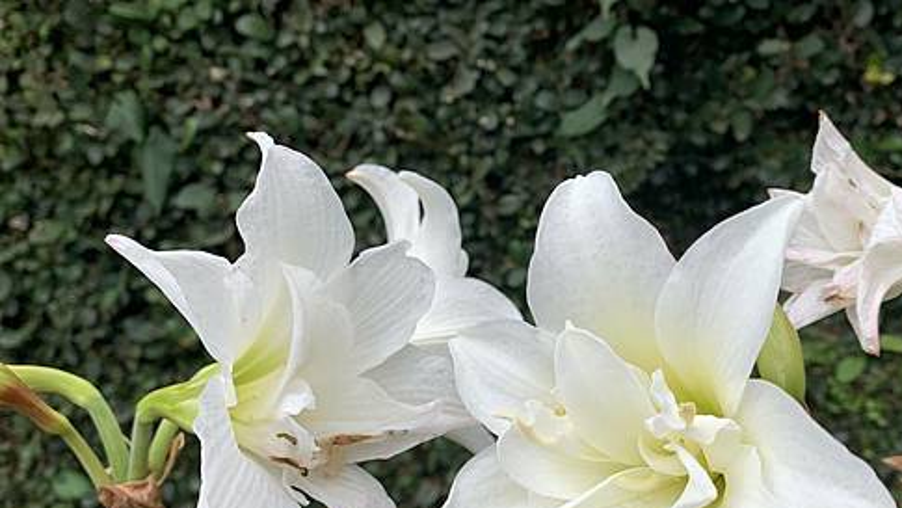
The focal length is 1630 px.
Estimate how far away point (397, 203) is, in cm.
59.4
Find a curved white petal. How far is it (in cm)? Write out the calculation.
Pixel: (726, 302)
Edges: (690, 395), (774, 198)
Span in pixels = √((774 − 690)² + (395 − 198)²) = 214 px
Actual span ≈ 6.5 cm
Distance from the camera = focal length × actual span ÷ span in pixels = 1630 × 6.5 ÷ 214 = 49.5 cm
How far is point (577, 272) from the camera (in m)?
0.509
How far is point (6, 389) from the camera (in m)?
0.516
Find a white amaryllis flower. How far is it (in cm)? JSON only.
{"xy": [646, 419], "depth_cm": 51.2}
